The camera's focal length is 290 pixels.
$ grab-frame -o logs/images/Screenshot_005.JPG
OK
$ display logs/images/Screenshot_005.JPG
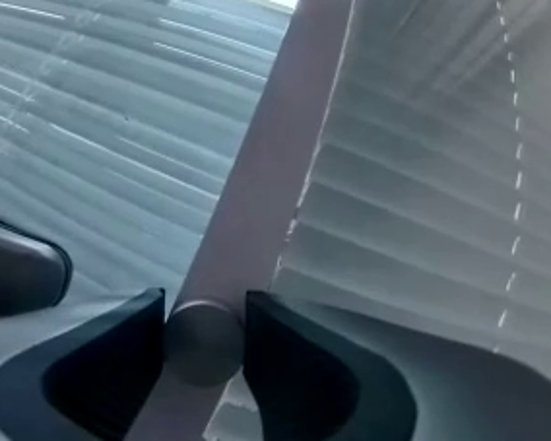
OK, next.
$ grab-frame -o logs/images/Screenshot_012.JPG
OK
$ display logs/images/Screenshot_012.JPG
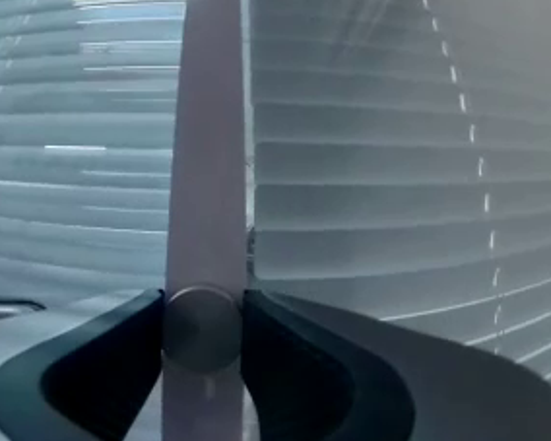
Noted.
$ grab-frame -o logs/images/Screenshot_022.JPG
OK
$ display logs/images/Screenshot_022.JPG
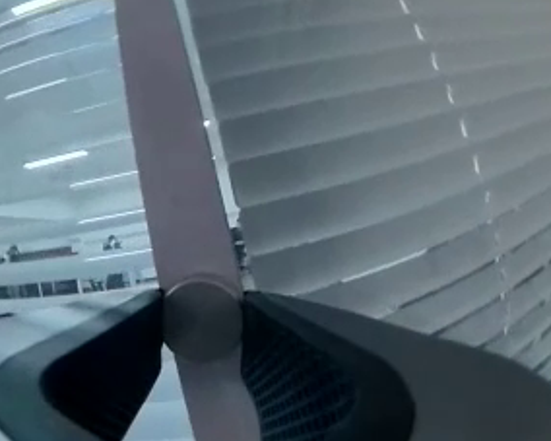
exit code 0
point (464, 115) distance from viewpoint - 177 millimeters
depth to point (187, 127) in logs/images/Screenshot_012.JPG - 109 millimeters
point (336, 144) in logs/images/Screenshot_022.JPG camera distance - 162 millimeters
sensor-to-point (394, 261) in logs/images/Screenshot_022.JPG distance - 166 millimeters
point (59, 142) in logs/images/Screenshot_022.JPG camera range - 138 millimeters
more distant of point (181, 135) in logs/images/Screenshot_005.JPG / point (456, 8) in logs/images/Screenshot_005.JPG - Point (456, 8) in logs/images/Screenshot_005.JPG
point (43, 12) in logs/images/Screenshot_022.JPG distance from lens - 133 millimeters
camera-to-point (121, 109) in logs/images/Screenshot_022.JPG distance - 146 millimeters
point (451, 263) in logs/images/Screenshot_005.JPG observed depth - 178 millimeters
